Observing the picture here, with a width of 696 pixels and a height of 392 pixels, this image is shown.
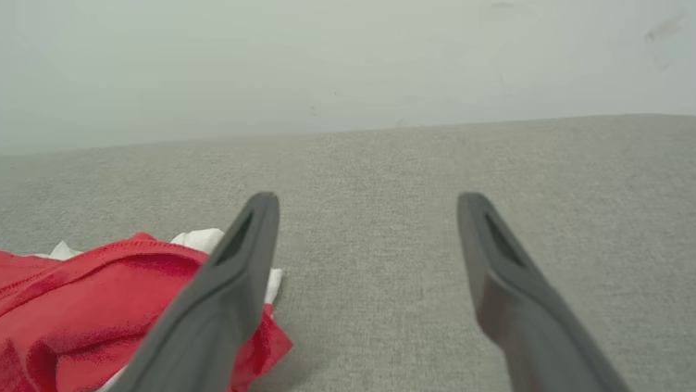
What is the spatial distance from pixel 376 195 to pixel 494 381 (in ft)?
0.57

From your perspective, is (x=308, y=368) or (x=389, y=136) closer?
(x=308, y=368)

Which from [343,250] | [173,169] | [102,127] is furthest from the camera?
[102,127]

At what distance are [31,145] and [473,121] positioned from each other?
0.73m

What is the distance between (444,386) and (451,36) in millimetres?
486

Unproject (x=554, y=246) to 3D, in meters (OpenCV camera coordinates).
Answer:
(0.136, 0.033, 0.292)

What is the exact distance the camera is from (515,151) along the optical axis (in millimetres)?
396

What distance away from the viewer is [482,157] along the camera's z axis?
392mm

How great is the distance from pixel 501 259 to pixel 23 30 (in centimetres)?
79.8

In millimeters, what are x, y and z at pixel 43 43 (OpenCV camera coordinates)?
(-449, -225, 658)

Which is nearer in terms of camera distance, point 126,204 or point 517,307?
point 517,307

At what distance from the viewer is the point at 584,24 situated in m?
0.56

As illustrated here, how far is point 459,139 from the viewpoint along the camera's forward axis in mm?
432

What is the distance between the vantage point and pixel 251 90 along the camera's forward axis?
66.6 centimetres

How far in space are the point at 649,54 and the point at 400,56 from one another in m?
0.33

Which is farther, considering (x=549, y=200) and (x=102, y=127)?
(x=102, y=127)

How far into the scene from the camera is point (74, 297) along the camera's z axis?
7.88 inches

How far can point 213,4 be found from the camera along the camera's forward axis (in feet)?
1.97

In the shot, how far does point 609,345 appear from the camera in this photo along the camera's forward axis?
23.2 cm

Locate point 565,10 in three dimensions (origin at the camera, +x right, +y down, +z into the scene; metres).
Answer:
(0.279, -0.238, 0.556)

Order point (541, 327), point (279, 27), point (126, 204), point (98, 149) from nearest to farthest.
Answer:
point (541, 327) → point (126, 204) → point (98, 149) → point (279, 27)

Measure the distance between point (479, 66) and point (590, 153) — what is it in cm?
27.0

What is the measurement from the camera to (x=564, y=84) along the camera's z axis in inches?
24.07
